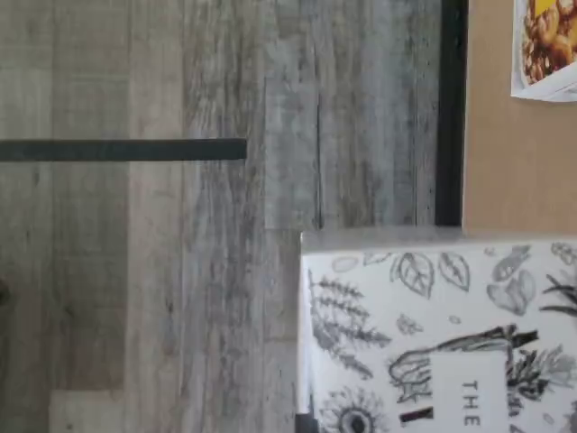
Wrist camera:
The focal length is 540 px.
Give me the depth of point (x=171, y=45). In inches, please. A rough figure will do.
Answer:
19 in
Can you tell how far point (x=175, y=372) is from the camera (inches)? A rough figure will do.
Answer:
19 in
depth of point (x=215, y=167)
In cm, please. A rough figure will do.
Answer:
48 cm
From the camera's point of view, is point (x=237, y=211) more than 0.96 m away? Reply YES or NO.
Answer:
NO
